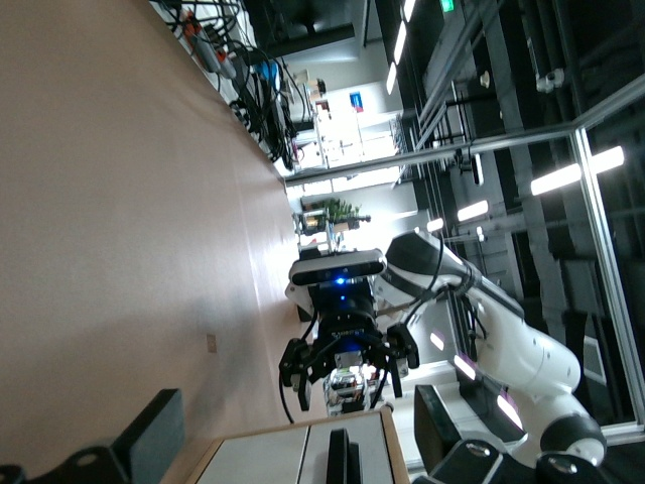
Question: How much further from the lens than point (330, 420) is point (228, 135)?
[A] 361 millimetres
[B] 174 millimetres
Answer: A

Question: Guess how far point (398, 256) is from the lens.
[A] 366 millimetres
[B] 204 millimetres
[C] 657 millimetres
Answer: C

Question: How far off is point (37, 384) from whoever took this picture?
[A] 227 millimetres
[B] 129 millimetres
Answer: A

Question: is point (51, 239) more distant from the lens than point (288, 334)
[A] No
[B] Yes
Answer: A

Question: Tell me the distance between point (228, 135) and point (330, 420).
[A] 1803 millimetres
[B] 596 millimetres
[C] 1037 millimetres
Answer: B

